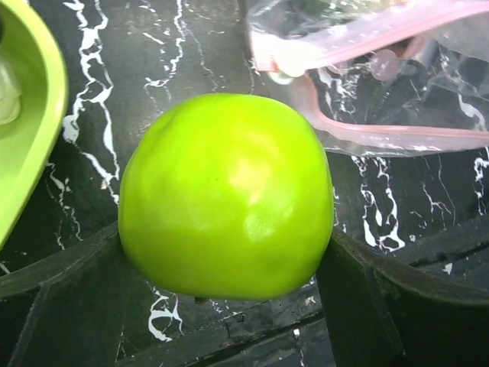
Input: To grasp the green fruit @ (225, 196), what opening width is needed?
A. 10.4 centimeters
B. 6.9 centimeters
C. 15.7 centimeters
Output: B. 6.9 centimeters
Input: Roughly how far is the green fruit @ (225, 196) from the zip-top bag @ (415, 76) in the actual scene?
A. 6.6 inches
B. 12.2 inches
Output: B. 12.2 inches
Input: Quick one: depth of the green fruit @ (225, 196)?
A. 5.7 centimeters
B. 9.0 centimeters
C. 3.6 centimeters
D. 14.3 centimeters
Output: B. 9.0 centimeters
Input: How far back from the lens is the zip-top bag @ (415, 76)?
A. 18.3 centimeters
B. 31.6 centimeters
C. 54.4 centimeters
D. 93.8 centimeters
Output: B. 31.6 centimeters
